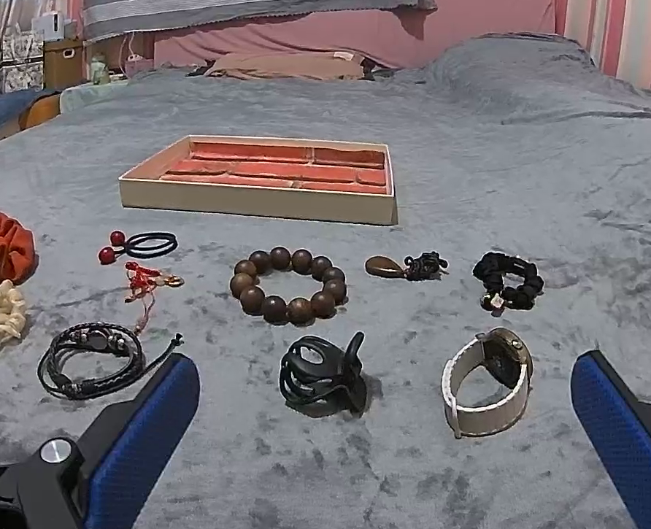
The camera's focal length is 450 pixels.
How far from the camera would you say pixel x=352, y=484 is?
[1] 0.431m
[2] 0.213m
2
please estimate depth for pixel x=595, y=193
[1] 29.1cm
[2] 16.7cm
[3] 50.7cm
3
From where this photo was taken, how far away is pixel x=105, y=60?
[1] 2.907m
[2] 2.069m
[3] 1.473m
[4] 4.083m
2
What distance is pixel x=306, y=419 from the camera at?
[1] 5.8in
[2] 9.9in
2
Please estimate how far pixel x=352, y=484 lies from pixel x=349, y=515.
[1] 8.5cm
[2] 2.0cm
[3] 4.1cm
2
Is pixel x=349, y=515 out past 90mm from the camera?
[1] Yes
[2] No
1
